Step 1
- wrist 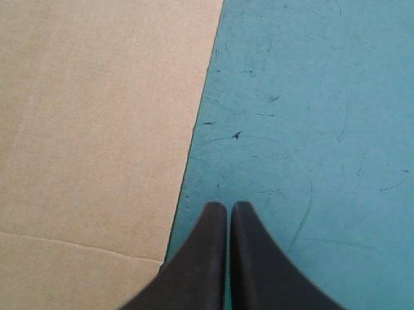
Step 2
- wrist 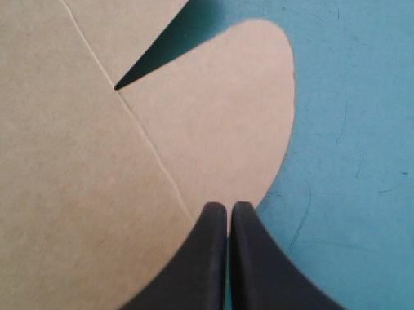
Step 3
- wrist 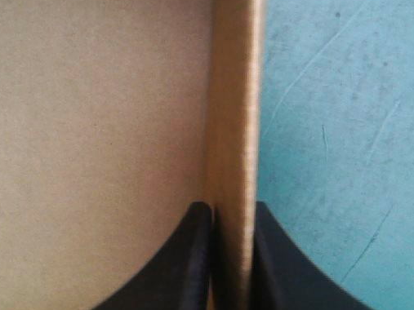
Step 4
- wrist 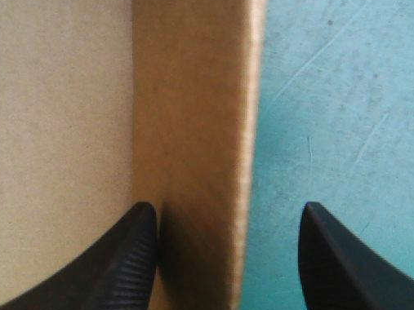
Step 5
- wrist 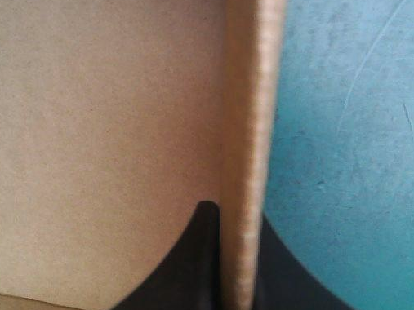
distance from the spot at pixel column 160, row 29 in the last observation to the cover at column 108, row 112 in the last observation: 0.043 m.
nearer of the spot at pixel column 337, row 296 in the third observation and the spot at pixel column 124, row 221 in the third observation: The spot at pixel column 337, row 296 in the third observation.
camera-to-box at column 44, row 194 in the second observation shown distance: 0.213 m.
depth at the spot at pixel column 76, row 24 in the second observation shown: 0.231 m.
